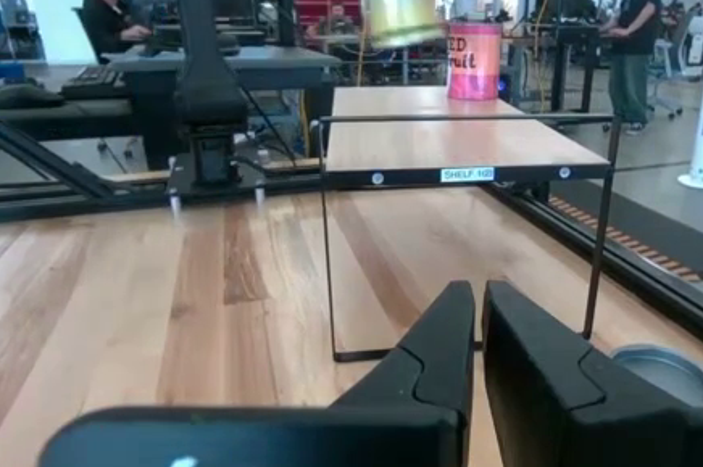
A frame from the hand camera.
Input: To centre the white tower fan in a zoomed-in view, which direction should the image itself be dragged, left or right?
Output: left
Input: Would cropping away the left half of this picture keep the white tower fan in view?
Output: yes
